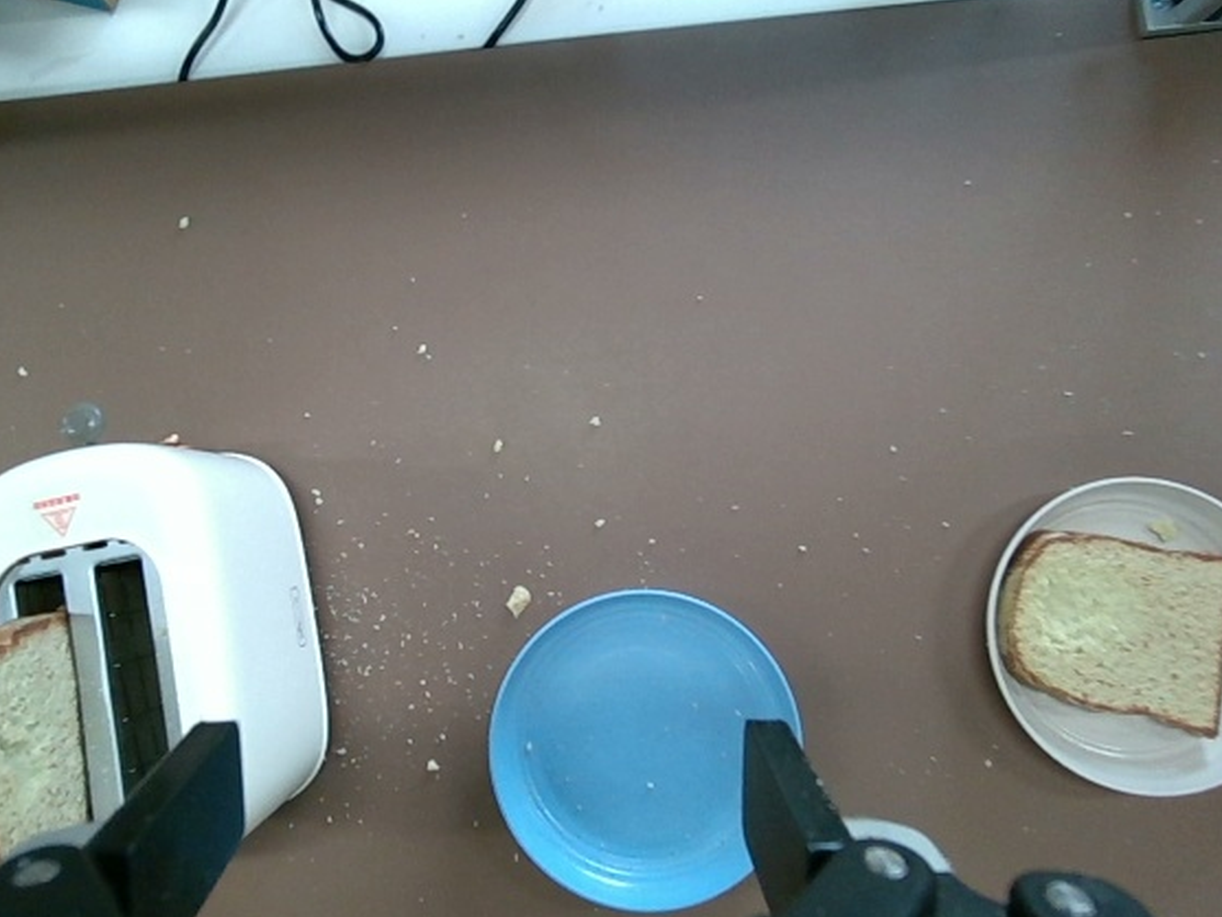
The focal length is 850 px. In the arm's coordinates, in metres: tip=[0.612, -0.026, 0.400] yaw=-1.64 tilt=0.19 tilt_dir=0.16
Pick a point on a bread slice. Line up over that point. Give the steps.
Bread slice: at (3, 720)
Spot straight below the gripper: (563, 567)
Gap right in the image ≈ -0.241 m
Gap up in the image ≈ -0.048 m
Image right, in the arm's axes = (cos(yaw), sin(yaw)) = (cos(-1.64), sin(-1.64)) = (-0.069, -0.998)
Image up, in the arm's axes = (-sin(yaw), cos(yaw)) = (0.998, -0.069)
Move = gap right · image right + gap up · image up = -0.241 · (-0.069, -0.998) + (-0.048) · (0.998, -0.069) = (-0.031, 0.244) m
Goal = tip + move = (0.612, -0.026) + (-0.031, 0.244) = (0.581, 0.218) m
Length of the move = √((-0.031)² + 0.244²) = 0.246 m
Lined up before moving (within 0.02 m)? 0.246 ≥ 0.02, so no
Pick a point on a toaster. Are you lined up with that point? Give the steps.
Toaster: at (170, 549)
Spot straight below the gripper: (563, 567)
Gap right in the image ≈ -0.191 m
Gap up in the image ≈ 0.024 m
Image right, in the arm's axes = (cos(yaw), sin(yaw)) = (cos(-1.64), sin(-1.64)) = (-0.069, -0.998)
Image up, in the arm's axes = (-sin(yaw), cos(yaw)) = (0.998, -0.069)
Move = gap right · image right + gap up · image up = -0.191 · (-0.069, -0.998) + 0.024 · (0.998, -0.069) = (0.037, 0.189) m
Goal = tip + move = (0.612, -0.026) + (0.037, 0.189) = (0.649, 0.163) m
Length of the move = √(0.037² + 0.189²) = 0.193 m
Lined up (within 0.02 m)? 0.193 ≥ 0.02, so no
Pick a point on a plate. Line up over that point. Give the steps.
Plate: at (626, 703)
Spot straight below the gripper: (563, 567)
Gap right in the image ≈ 0.039 m
Gap up in the image ≈ -0.089 m
Image right, in the arm's axes = (cos(yaw), sin(yaw)) = (cos(-1.64), sin(-1.64)) = (-0.069, -0.998)
Image up, in the arm's axes = (-sin(yaw), cos(yaw)) = (0.998, -0.069)
Move = gap right · image right + gap up · image up = 0.039 · (-0.069, -0.998) + (-0.089) · (0.998, -0.069) = (-0.092, -0.033) m
Goal = tip + move = (0.612, -0.026) + (-0.092, -0.033) = (0.520, -0.059) m
Length of the move = √((-0.092)² + (-0.033)²) = 0.098 m
Lined up before moving (within 0.02 m)? 0.098 ≥ 0.02, so no
